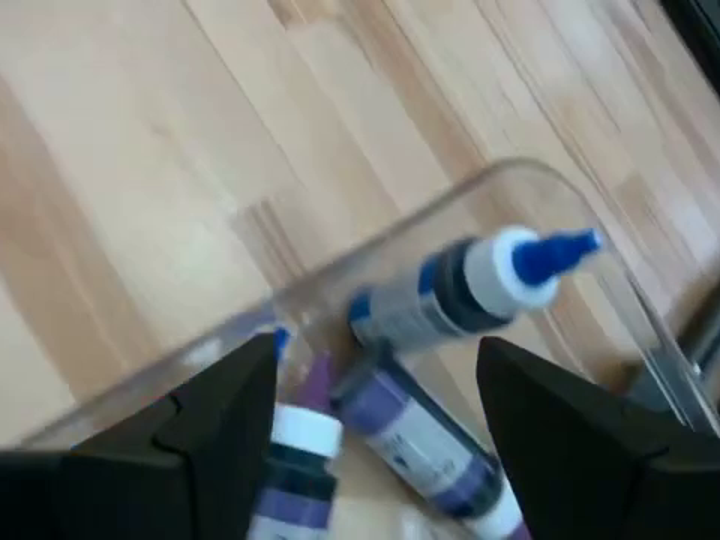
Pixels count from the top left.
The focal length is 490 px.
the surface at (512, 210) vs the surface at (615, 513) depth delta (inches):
9.8
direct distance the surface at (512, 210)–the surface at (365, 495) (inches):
7.6
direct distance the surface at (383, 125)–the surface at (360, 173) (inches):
1.5
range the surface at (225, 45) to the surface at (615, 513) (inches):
10.0
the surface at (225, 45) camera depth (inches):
9.6
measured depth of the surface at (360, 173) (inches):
10.4
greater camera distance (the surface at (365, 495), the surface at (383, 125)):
surface at (383, 125)
